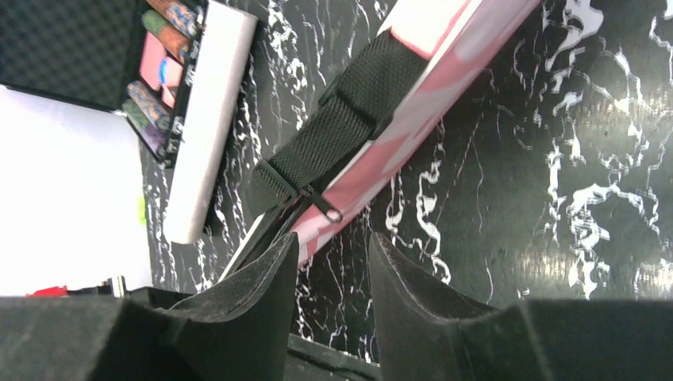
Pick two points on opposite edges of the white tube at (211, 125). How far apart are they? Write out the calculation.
True size ~ 6.6 cm
Edge pixels: (185, 119), (229, 129)
Size in the image = sqrt((229 - 185)**2 + (129 - 119)**2) = 45 px
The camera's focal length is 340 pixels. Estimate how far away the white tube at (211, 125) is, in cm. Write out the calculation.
Depth = focal length * true size / size in the image = 340 * 6.6 / 45 = 49.9 cm
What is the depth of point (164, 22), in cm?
59.3
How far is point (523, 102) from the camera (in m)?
0.295
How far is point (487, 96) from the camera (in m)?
0.313
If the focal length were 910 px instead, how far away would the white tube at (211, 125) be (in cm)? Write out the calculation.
Depth = focal length * true size / size in the image = 910 * 6.6 / 45 = 133.5 cm
